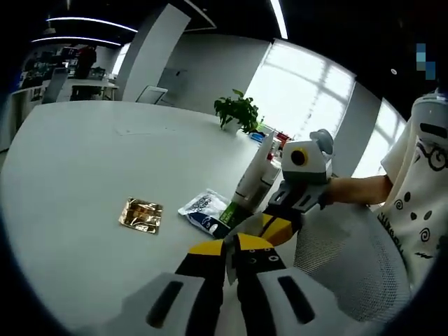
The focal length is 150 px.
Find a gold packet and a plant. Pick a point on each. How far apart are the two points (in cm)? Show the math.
Gold packet: at (141, 215), depth: about 19.4 cm
Plant: at (240, 108), depth: about 101.4 cm
Offset across the image: about 55.1 cm
Depth offset = 101.4 - 19.4 = 82.0 cm
Distance = sqrt(offset across the image^2 + depth offset^2) = sqrt(55.1^2 + 82.0^2) = 98.8 cm
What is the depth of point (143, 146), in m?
0.376
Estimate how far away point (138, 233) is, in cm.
16.4
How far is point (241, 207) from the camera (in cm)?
31.9
